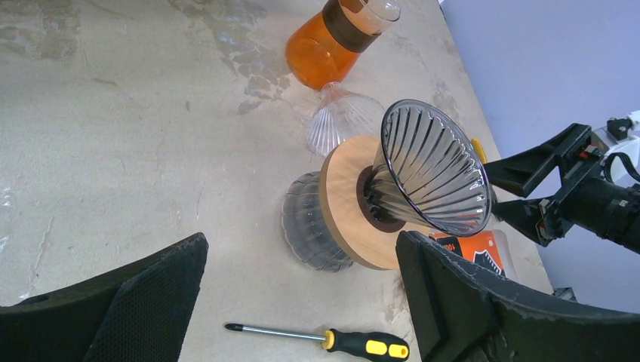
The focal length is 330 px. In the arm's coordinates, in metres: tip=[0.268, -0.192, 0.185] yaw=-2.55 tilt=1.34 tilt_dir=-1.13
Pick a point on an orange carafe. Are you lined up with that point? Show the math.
Orange carafe: pixel (327, 44)
Where the gripper would land, going straight down: (204, 285)
Offset right in the picture ≈ 0.078 m
Offset up in the picture ≈ 0.270 m
Picture right, in the arm's axes = (cos(yaw), sin(yaw)) = (cos(-2.55), sin(-2.55)) = (-0.830, -0.558)
Picture up, in the arm's axes = (-sin(yaw), cos(yaw)) = (0.558, -0.830)
Move = offset right * picture right + offset up * picture up = 0.078 * (-0.830, -0.558) + 0.270 * (0.558, -0.830) = (0.086, -0.268) m
Goal = tip + move = (0.268, -0.192) + (0.086, -0.268) = (0.354, -0.460) m
Distance to move = sqrt(0.086^2 + (-0.268)^2) = 0.281 m
Lined up (within 0.02 m)? 0.281 >= 0.02, so no
